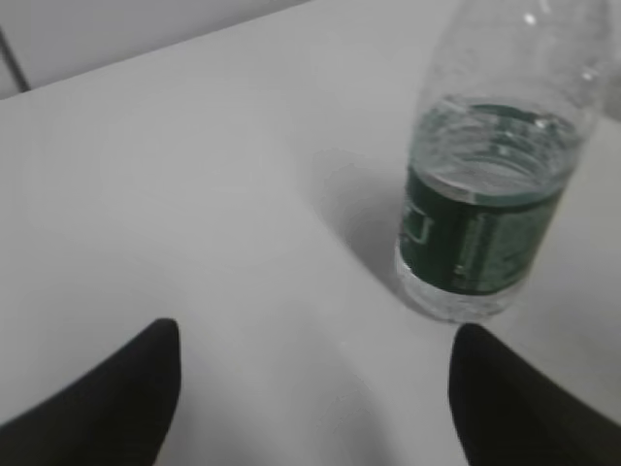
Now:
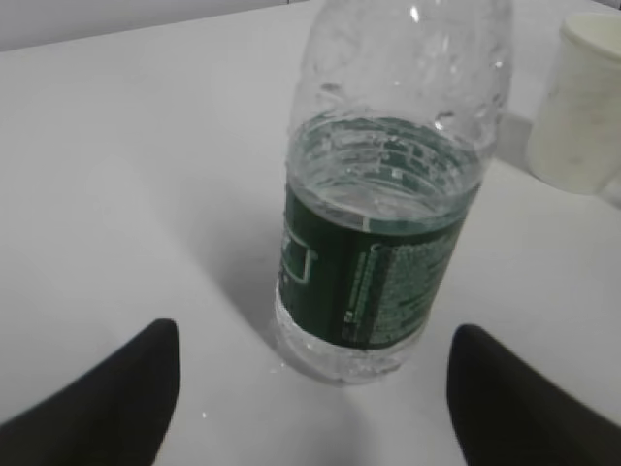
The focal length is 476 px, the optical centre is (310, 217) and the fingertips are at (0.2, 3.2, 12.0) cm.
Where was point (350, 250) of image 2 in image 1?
[461, 218]
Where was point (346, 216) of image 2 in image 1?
[458, 192]
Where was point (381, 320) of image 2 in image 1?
[487, 273]
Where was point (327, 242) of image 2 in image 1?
[442, 211]
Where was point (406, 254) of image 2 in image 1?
[509, 221]
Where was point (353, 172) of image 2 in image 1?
[465, 151]
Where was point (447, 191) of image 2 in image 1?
[551, 166]
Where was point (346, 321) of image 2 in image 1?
[457, 273]
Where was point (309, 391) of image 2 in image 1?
[423, 329]
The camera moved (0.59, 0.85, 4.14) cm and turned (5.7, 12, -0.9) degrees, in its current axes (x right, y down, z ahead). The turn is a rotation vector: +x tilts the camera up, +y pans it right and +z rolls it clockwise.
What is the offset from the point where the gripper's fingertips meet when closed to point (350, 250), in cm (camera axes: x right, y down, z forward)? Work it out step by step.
Same point in image 1: (461, 218)
Lens distortion: small
With the camera's turn undone = (461, 218) rotated by (-5.7, -12, 0.9) degrees = (357, 266)
Parallax in y = 266 - 250 = 16 px
Pixels from centre = 266 - 217 = 49 px
Depth = (focal length * move down - pixels from centre * move ahead) / parallax = (476 * 0.85 - 49 * 4.14) / 16 = (404.6 - 202.86) / 16 = 201.74 / 16 = 12.6 cm
Right of the camera = (x - centre x) * depth / focal length = (350 - 310) * 12.6 / 476 = 1.1 cm
Down from the camera = (y - centre y) * depth / focal length = (250 - 217) * 12.6 / 476 = 0.9 cm
From the fingertips = (right, down, depth) - fingertips = (1.1, 0.9, 12.6) - (0.2, 3.2, 12.0) = (0.9, -2.3, 0.6) cm
Would closing now pinch that exact spot? no
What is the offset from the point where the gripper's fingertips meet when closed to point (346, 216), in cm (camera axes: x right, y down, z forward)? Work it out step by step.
Same point in image 1: (458, 192)
Lens distortion: small
With the camera's turn undone = (458, 192) rotated by (-5.7, -12, 0.9) degrees = (354, 241)
Parallax in y = 241 - 216 = 25 px
Pixels from centre = 241 - 217 = 24 px
Depth = (focal length * move down - pixels from centre * move ahead) / parallax = (476 * 0.85 - 24 * 4.14) / 25 = (404.6 - 99.36) / 25 = 305.24 / 25 = 12.2 cm
Right of the camera = (x - centre x) * depth / focal length = (346 - 310) * 12.2 / 476 = 0.9 cm
Down from the camera = (y - centre y) * depth / focal length = (216 - 217) * 12.2 / 476 = 0.0 cm
From the fingertips = (right, down, depth) - fingertips = (0.9, 0.0, 12.2) - (0.2, 3.2, 12.0) = (0.7, -3.2, 0.2) cm
Would closing now pinch that exact spot? no
